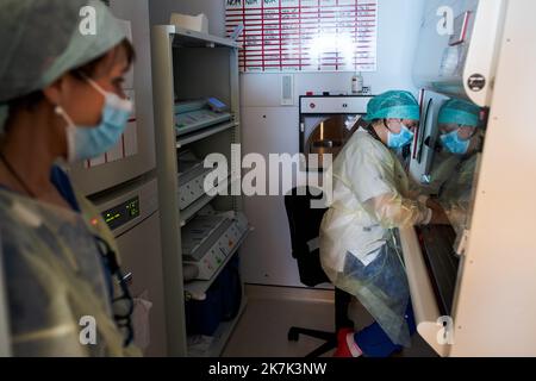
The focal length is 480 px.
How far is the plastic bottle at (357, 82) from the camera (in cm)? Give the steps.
Endpoints: (356, 73), (357, 94)
Actual size ~ 12.2 cm
Size in pixels = sqrt((357 - 356)**2 + (94 - 73)**2) = 21 px
Depth = focal length * actual size / size in pixels = 480 * 12.2 / 21 = 278.9 cm
